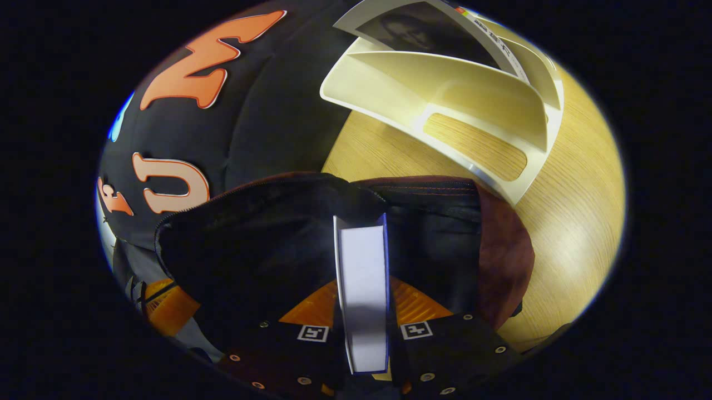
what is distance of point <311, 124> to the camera Roughly 45.1 centimetres.
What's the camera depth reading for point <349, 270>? Roughly 11.2 centimetres.
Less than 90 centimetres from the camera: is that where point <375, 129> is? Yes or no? Yes.
